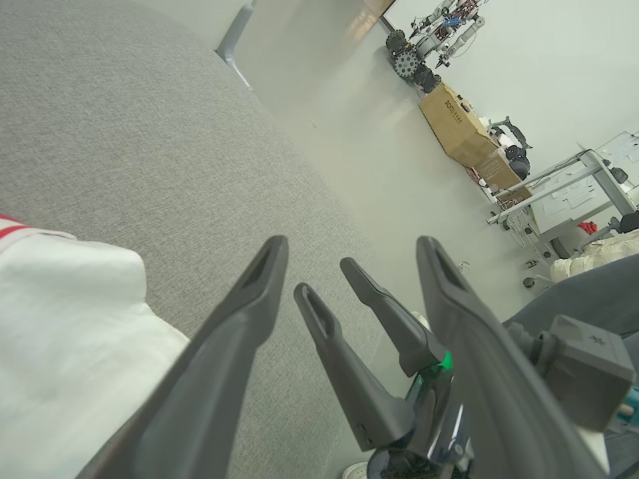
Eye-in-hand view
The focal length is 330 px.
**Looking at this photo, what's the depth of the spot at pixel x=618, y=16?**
The range from the camera to the spot at pixel x=618, y=16 is 2.604 m.

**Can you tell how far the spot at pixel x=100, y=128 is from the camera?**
The estimated depth of the spot at pixel x=100, y=128 from the camera is 0.247 m.

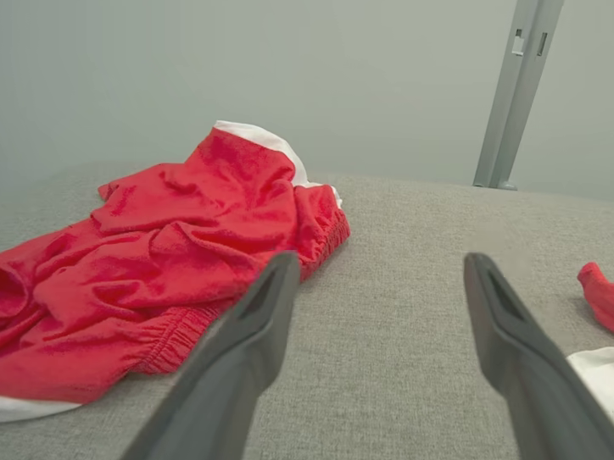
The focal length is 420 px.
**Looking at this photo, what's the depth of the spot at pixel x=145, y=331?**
The range from the camera to the spot at pixel x=145, y=331 is 0.215 m.

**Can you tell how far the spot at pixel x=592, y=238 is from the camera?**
The estimated depth of the spot at pixel x=592, y=238 from the camera is 0.334 m.

